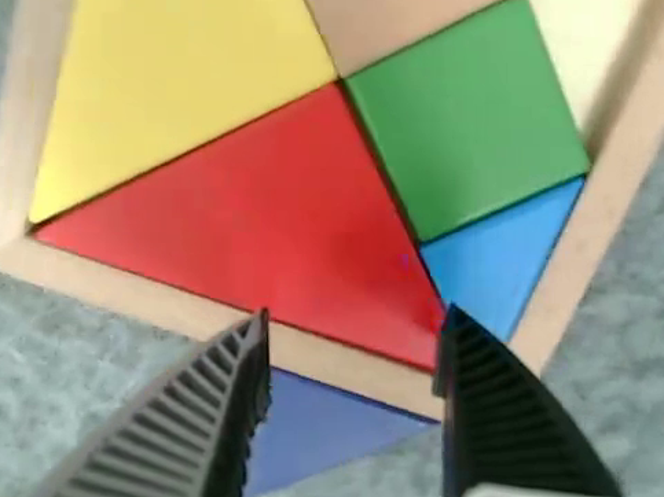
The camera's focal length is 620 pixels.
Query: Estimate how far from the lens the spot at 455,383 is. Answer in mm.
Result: 100 mm
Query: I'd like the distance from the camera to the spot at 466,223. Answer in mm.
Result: 113 mm
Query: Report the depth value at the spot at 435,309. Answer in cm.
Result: 11.9 cm
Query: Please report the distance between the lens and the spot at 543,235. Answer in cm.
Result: 11.5 cm
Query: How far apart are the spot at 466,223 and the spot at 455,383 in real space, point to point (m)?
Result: 0.029 m
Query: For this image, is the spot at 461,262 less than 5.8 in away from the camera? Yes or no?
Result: Yes
